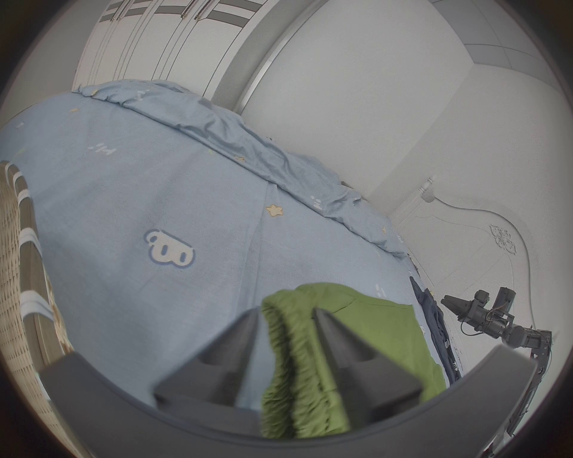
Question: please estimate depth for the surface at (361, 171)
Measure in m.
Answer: It's 1.41 m away.

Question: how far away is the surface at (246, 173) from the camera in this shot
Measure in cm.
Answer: Roughly 33 cm.

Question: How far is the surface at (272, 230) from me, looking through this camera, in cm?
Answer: About 24 cm.

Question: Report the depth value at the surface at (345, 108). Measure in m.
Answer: Somewhere near 1.06 m.

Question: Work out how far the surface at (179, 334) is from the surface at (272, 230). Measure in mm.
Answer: It's about 180 mm.

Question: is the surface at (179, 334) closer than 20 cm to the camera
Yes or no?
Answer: Yes

